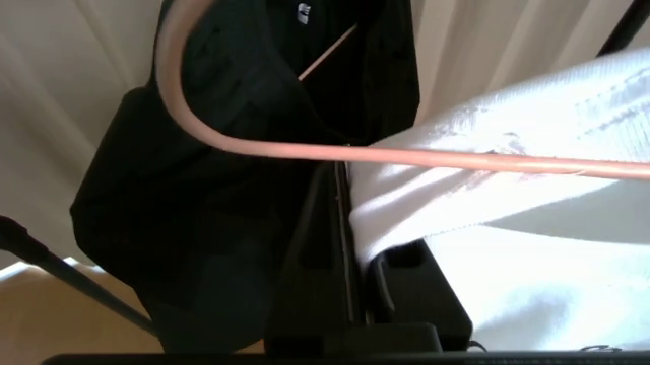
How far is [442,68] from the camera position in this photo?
74.1 cm

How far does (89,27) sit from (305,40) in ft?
1.50

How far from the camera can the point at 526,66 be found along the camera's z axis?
756 millimetres

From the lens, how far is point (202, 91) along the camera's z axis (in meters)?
0.21

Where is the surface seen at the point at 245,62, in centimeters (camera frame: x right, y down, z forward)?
(-4.9, -8.1, 22.4)

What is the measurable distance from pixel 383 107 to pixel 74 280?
0.51 meters

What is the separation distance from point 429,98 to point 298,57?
0.58 metres

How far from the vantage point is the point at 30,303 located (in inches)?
41.59

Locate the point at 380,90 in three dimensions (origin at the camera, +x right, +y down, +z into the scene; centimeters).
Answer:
(7.0, -10.4, 37.4)

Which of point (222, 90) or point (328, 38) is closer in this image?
point (222, 90)

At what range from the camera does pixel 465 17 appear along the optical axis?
25.66 inches

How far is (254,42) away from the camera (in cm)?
22.0

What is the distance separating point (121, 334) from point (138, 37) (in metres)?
0.89

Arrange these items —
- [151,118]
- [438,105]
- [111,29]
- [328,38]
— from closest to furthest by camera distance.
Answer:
[151,118], [328,38], [111,29], [438,105]

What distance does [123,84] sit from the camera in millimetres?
651

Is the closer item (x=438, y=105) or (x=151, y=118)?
(x=151, y=118)

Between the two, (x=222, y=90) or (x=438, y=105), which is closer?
(x=222, y=90)

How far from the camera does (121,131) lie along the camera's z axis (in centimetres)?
18.3

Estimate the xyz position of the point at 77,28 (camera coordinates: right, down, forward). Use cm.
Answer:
(-39.9, -25.6, 55.3)

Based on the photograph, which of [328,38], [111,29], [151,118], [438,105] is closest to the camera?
[151,118]

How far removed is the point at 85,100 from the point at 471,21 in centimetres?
78.6

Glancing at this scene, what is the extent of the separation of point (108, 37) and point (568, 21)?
88.6 centimetres

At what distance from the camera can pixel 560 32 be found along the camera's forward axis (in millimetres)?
690
